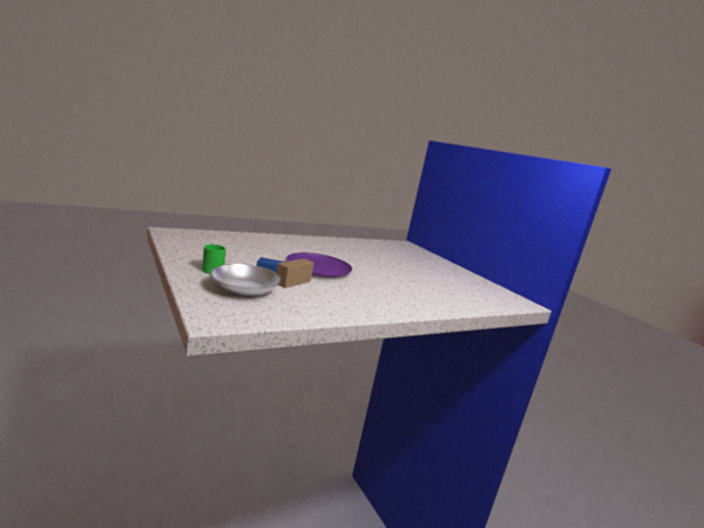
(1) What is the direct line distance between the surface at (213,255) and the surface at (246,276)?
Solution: 6.7 cm
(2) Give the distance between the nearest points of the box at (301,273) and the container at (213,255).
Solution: 9.6 cm
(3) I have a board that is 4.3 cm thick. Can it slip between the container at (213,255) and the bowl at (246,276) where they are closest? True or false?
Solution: False
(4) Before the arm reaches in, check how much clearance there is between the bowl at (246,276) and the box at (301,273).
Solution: 1.1 cm
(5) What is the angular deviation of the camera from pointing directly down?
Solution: 74°
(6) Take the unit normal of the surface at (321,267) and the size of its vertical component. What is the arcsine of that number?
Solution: 88°
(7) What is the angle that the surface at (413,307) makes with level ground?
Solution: 0°
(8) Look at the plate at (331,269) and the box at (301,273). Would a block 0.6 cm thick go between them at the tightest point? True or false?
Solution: True
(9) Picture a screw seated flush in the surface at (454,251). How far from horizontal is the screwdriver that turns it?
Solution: 0°
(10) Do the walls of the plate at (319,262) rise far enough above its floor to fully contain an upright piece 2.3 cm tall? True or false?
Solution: False
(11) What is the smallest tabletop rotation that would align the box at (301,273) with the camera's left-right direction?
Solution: 55°
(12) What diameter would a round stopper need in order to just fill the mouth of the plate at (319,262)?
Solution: 13.6 cm
